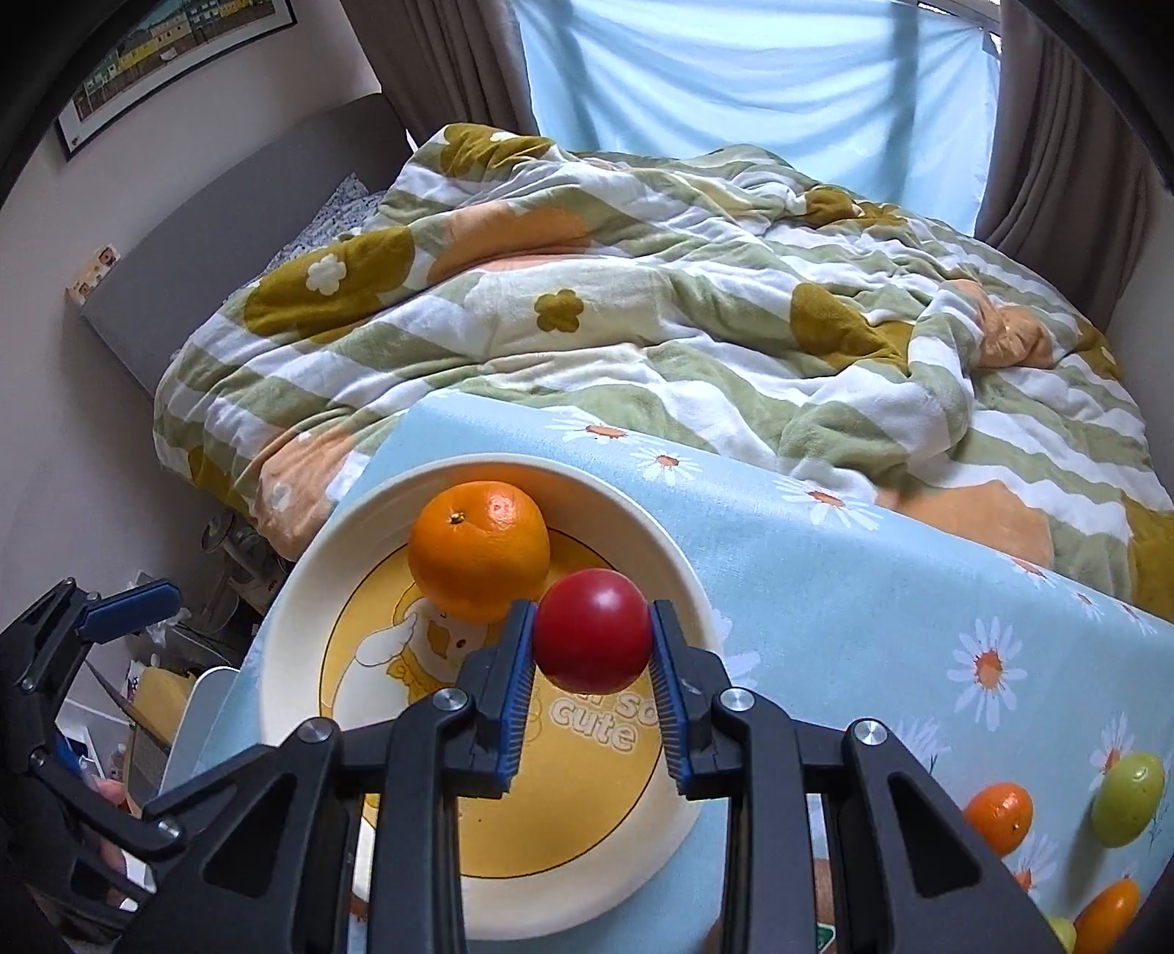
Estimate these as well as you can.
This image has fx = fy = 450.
The daisy-print cloth seen at (850, 610) is placed, relative to the plate seen at (593, 816), to the right in this shot.
In the frame, the red cherry tomato seen at (593, 624) relative to the daisy-print cloth seen at (850, 610) is on the left.
Pushing the red cherry tomato seen at (593, 624) to the daisy-print cloth seen at (850, 610) moves it, in depth from the camera, farther
Toward the daisy-print cloth seen at (850, 610), the plate seen at (593, 816) must move in the image in this vertical direction: up.
